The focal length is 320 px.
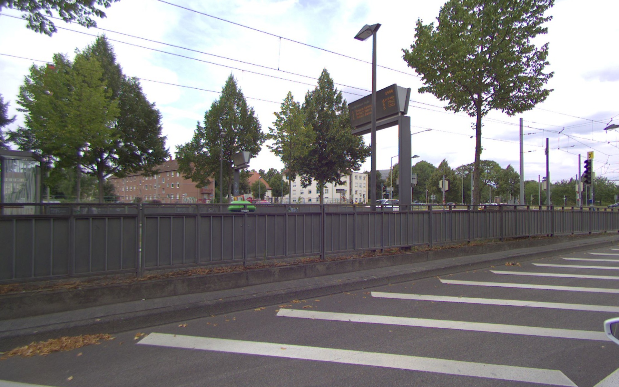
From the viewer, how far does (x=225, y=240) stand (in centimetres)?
475

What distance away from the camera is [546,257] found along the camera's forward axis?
7.78 m

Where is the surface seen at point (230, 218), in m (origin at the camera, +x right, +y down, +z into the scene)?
(-1.22, 0.33, 4.75)

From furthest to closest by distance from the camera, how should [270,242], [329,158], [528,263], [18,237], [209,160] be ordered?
[329,158] → [209,160] → [528,263] → [270,242] → [18,237]

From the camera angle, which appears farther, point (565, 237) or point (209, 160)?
point (209, 160)

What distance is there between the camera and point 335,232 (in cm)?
579

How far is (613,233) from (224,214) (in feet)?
47.0

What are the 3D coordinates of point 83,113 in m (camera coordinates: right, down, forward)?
(-9.41, -3.25, 13.08)

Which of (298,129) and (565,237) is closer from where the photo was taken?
(565,237)

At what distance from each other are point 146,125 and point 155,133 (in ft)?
4.86

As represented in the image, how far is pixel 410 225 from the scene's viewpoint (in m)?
6.79

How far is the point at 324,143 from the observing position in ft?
105

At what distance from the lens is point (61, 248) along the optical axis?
3703 mm

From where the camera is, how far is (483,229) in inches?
321

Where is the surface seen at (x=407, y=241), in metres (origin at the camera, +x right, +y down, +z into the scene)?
(2.03, 0.93, 6.71)

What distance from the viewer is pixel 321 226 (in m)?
5.65

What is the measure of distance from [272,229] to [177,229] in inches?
56.3

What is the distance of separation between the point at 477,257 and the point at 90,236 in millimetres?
7062

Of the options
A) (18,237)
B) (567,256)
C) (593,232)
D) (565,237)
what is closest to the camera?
(18,237)

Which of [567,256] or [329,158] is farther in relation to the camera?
[329,158]

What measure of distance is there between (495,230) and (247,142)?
22297 millimetres

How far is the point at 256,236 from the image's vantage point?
16.4 ft

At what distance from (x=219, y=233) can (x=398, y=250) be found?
3600 millimetres
